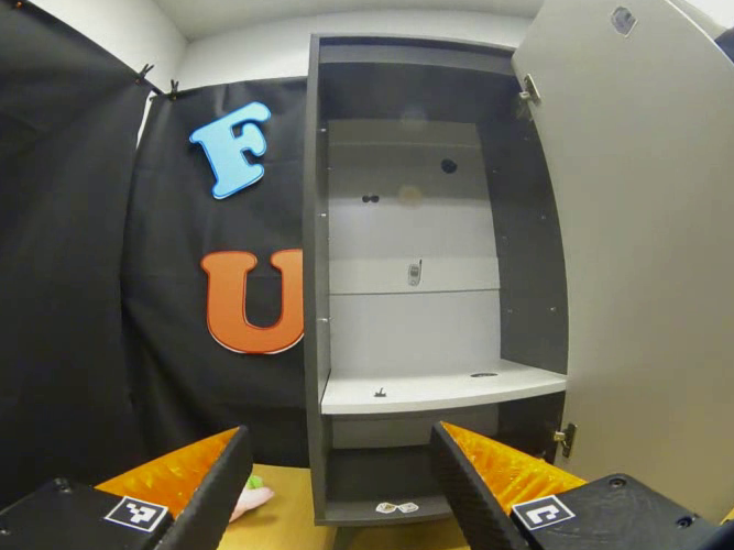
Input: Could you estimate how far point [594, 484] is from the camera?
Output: Close to 2.7 inches.
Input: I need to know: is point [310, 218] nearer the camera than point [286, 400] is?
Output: Yes
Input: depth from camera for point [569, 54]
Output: It's about 13.0 inches away.
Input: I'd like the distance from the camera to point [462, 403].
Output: Looks like 15.5 inches.
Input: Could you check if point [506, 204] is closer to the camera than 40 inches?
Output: Yes
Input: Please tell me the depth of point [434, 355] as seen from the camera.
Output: That's 27.2 inches.
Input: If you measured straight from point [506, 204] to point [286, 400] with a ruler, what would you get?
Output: roughly 29.3 inches
